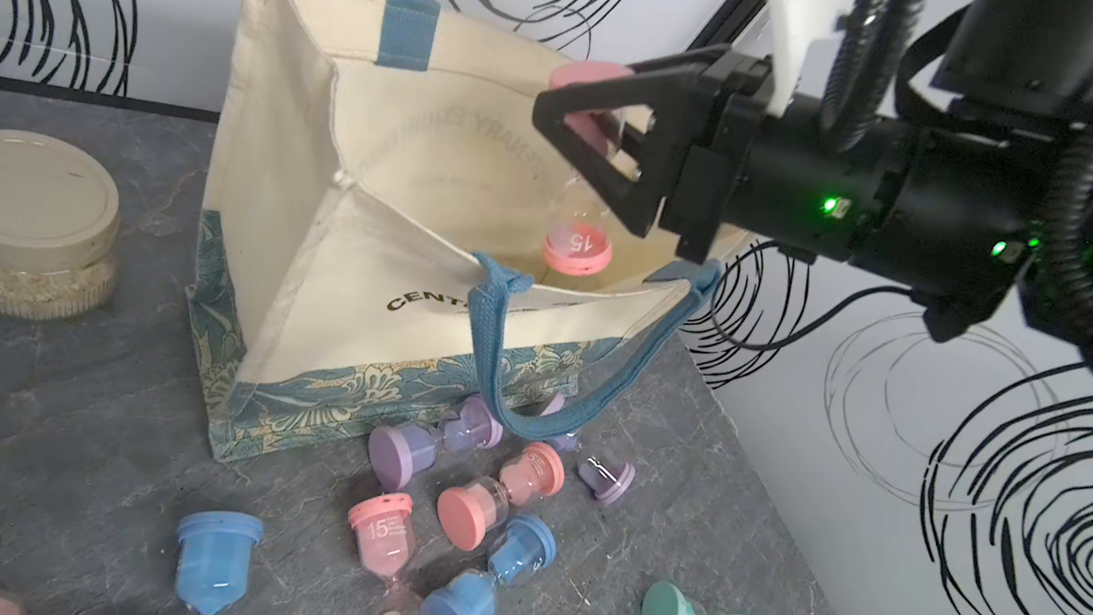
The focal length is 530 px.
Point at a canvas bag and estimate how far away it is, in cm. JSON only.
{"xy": [386, 172], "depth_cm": 35.6}
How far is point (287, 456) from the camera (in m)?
0.366
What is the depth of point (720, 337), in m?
0.742
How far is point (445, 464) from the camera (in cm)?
43.0
